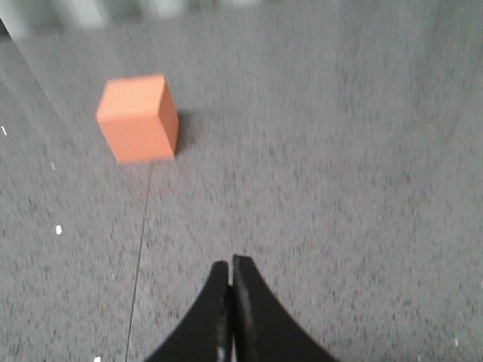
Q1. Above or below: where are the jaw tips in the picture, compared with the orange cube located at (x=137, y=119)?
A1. In the picture, the jaw tips are below the orange cube located at (x=137, y=119).

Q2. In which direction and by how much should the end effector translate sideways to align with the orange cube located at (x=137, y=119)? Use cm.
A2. From here, 8.7 centimeters to the left.

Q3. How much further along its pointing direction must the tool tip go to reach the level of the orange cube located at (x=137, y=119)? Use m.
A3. Around 0.263 meters forward.

